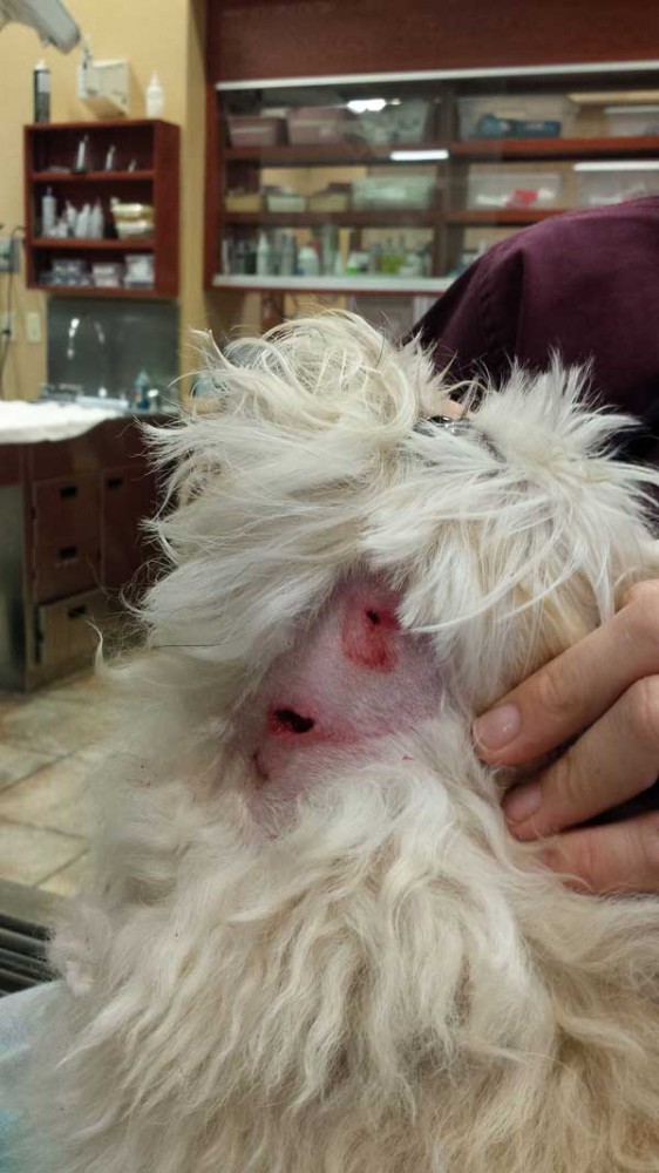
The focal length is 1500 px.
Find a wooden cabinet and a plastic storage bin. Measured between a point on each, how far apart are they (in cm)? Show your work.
Wooden cabinet: at (95, 189), depth ≈ 492.6 cm
Plastic storage bin: at (513, 116), depth ≈ 447.9 cm
Difference across the image ≈ 131.7 cm
Depth difference = 492.6 − 447.9 = 44.7 cm
Straight-line distance = √(difference across the image² + depth difference²) = √(131.7² + 44.7²) = 139.1 cm
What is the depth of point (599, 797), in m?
1.984
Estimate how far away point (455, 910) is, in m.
1.956
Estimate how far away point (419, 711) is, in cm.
199.0
